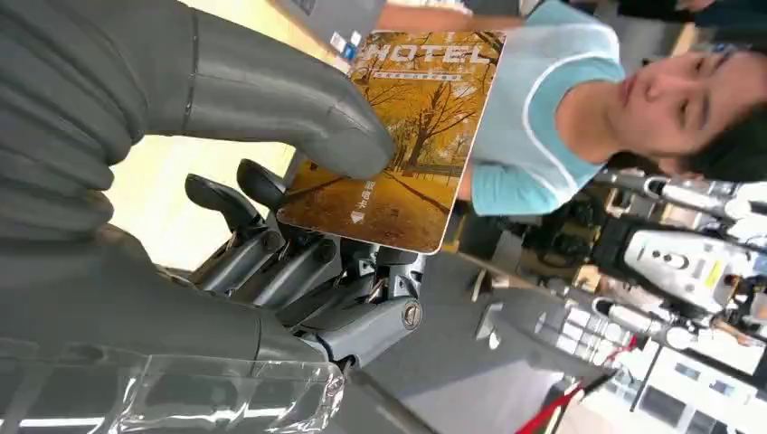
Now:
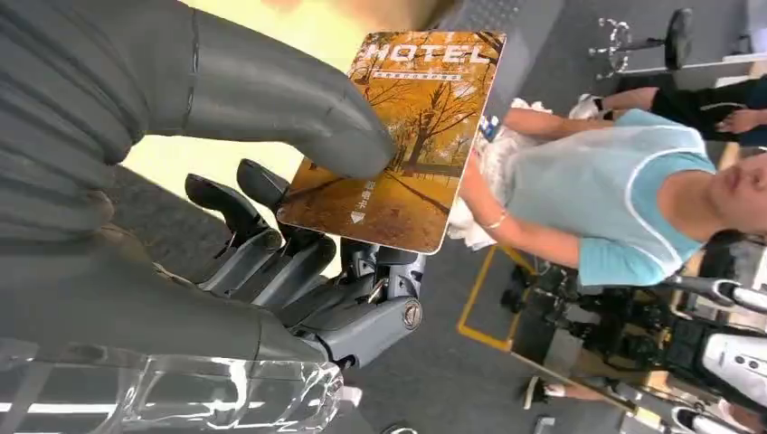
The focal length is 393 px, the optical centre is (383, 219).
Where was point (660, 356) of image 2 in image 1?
[588, 253]
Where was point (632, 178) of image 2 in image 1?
[532, 92]
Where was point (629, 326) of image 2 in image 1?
[565, 225]
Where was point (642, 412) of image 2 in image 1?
[569, 303]
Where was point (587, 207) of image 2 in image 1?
[486, 127]
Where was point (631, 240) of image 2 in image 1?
[527, 165]
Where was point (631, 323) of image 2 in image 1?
[568, 222]
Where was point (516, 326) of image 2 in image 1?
[462, 228]
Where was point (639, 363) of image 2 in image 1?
[570, 260]
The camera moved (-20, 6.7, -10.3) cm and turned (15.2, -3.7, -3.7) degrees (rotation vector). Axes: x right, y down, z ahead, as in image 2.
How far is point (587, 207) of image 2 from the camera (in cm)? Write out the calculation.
Same point in image 1: (486, 127)
Lens distortion: small
With the camera's turn undone = (486, 127) rotated by (-15.2, 3.7, 3.7) degrees = (513, 240)
Shift in x = 513 - 587 = -74 px
Pixels from centre = 513 - 383 = 130 px
Depth = (focal length × move right - pixels from centre × move ahead) / shift = (393 × (-20) - 130 × (-10.3)) / (-74) = (-7860 - (-1339)) / (-74) = -6521 / (-74) = 88.1 cm
